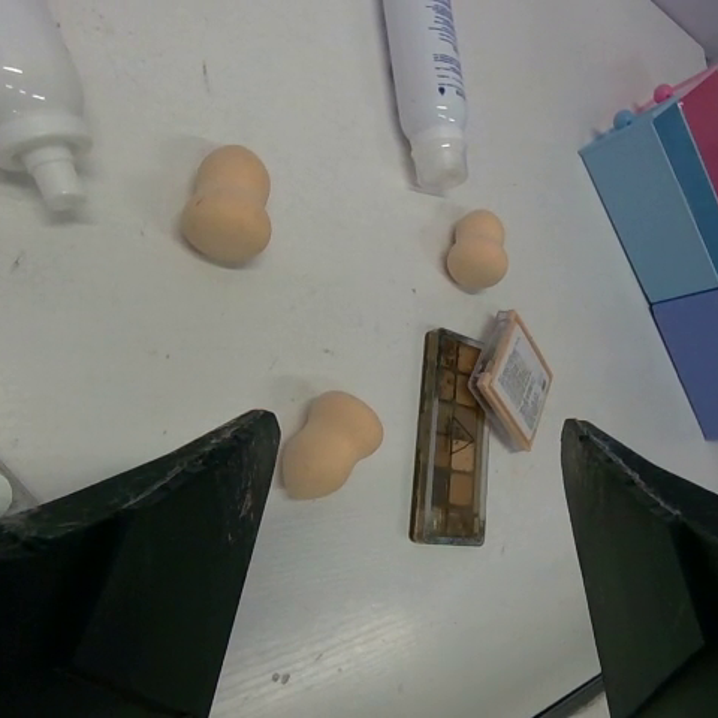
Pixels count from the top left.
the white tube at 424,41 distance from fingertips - 29.8cm
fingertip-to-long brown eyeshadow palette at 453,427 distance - 21.5cm
